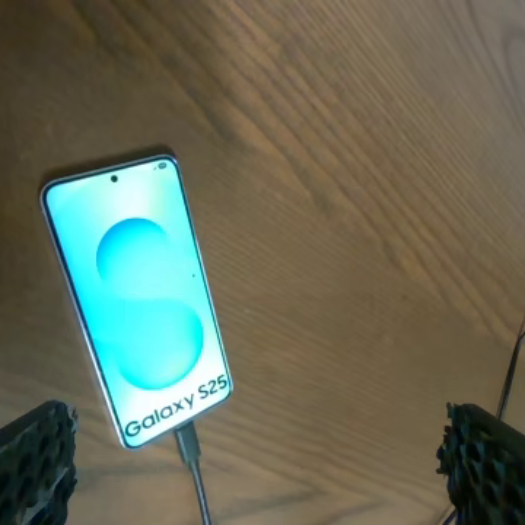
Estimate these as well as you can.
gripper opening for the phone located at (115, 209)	6.8 centimetres
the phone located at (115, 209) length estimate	14.3 centimetres
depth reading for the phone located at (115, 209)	22.8 centimetres
